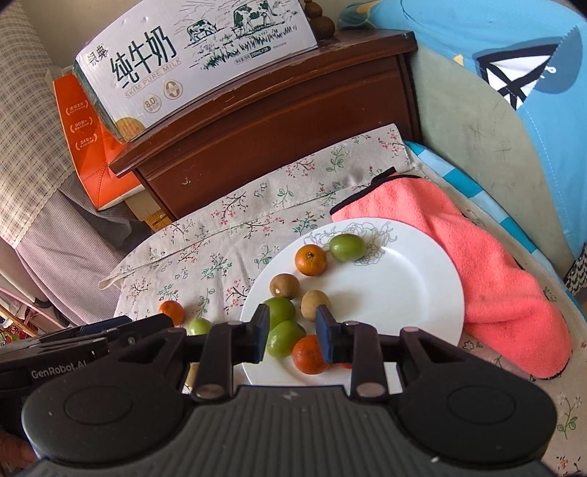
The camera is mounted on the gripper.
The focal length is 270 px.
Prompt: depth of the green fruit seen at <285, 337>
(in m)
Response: Somewhere near 0.214 m.

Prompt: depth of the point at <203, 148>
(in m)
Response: Somewhere near 0.369 m.

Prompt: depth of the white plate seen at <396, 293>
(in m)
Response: Somewhere near 0.221 m.

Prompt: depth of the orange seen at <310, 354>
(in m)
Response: Somewhere near 0.193 m.

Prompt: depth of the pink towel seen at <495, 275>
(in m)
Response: Somewhere near 0.178 m.

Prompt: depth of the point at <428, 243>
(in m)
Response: Somewhere near 0.225 m.

